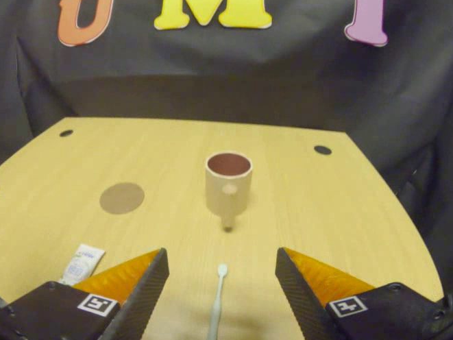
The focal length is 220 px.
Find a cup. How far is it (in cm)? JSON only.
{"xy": [229, 164], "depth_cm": 38.8}
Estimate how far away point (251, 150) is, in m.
0.573
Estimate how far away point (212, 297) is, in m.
0.230
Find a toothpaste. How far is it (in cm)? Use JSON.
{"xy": [83, 264], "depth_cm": 23.1}
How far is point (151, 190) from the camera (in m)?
0.413
